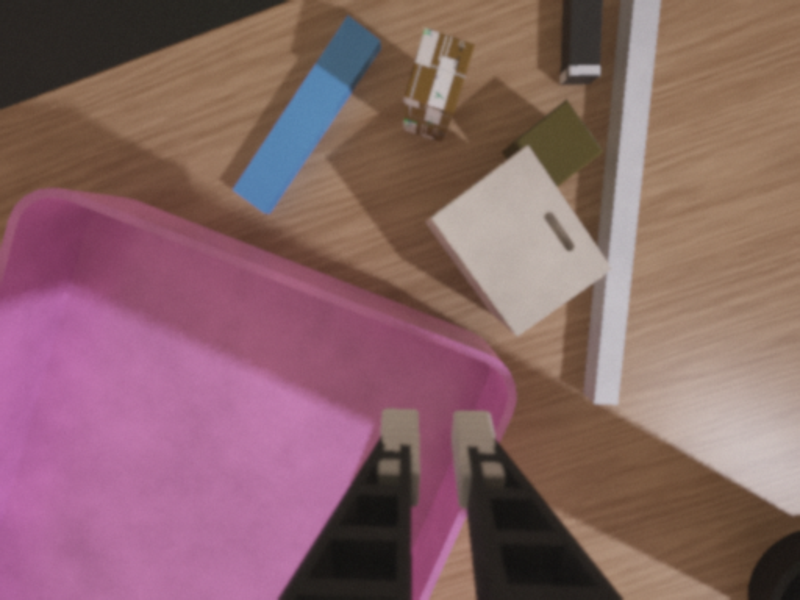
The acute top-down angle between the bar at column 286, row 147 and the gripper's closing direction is 55°.
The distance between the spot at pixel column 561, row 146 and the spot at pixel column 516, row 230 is 57 mm.
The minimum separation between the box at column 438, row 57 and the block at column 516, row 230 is 31 mm.
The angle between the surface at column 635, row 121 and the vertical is 90°.
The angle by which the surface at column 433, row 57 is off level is 0°.
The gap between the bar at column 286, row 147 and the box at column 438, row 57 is 27 mm.
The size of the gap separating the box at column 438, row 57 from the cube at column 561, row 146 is 35 mm.
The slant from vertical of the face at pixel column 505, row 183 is 90°.
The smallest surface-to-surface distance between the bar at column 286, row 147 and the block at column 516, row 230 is 77 mm.
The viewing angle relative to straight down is 8°.
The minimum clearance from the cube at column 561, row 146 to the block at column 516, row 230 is 5 mm.
